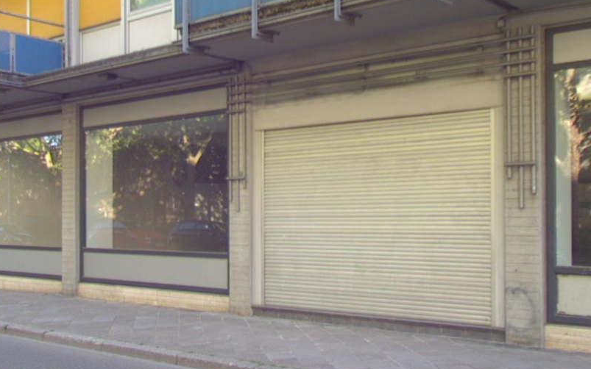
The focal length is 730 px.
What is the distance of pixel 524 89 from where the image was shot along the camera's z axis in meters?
8.23

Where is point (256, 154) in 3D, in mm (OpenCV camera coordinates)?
(-575, -410, 10493)

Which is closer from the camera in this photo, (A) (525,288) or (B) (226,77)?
(A) (525,288)

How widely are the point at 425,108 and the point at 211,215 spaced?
13.4 m

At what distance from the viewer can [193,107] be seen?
36.8 feet

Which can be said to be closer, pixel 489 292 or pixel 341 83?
pixel 489 292

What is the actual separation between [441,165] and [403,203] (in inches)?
25.8

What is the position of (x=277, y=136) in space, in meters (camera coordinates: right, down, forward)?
(-0.27, -0.66, 10.33)

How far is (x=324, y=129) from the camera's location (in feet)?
32.3

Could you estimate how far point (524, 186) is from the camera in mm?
8211

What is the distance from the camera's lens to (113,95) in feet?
40.0

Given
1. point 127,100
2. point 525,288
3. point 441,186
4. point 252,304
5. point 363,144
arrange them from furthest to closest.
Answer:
point 127,100, point 252,304, point 363,144, point 441,186, point 525,288

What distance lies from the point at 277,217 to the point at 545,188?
3.63 m

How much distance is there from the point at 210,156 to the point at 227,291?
11.4 m

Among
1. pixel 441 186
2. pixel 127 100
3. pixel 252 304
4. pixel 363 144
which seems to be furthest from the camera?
pixel 127 100

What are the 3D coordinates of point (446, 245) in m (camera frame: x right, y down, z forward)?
(1.74, 0.70, 8.82)

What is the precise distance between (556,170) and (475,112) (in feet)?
3.62

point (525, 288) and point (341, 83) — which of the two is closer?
point (525, 288)

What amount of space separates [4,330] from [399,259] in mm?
5483

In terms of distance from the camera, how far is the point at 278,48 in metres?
9.77

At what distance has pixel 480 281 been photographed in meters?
8.57

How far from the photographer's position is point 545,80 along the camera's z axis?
822 cm

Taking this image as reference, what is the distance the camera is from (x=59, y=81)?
11.6m
